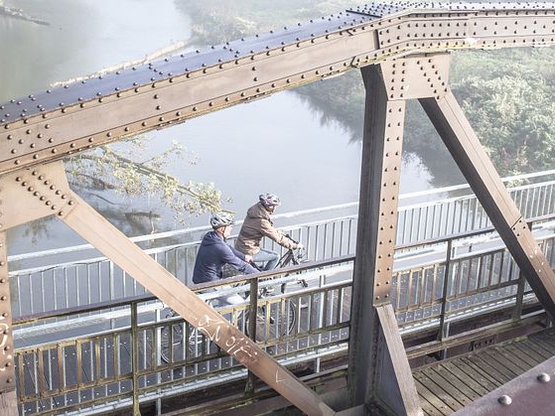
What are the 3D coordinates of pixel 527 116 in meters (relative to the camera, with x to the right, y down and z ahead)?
(9.51, -3.47, 28.49)

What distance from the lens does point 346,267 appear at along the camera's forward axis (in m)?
8.63

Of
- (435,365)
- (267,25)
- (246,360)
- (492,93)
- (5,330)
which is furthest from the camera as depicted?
(267,25)

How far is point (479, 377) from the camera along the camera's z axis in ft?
25.9

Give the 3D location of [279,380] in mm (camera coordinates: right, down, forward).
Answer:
(17, 1495, 6496)

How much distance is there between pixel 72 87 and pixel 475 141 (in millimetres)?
3460

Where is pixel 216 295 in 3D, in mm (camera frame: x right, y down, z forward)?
(-588, 849, 7296)

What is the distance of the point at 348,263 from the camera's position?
9.95m

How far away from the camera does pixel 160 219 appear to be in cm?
2167

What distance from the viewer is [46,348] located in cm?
573

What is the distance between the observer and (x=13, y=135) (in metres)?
4.57

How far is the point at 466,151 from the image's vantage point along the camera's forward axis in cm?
659

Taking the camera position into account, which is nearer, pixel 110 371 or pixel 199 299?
pixel 199 299

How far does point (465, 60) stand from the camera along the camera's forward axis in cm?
3908

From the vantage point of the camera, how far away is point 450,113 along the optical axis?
6423 millimetres

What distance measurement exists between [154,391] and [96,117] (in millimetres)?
2782

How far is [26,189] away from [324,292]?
10.6ft

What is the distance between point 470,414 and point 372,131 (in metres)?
5.03

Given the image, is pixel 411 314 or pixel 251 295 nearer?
pixel 251 295

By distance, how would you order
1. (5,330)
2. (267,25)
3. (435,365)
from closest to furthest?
(5,330), (435,365), (267,25)

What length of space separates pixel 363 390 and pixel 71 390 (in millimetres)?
2710

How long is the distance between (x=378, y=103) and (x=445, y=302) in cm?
257

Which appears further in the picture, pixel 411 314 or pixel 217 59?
pixel 411 314
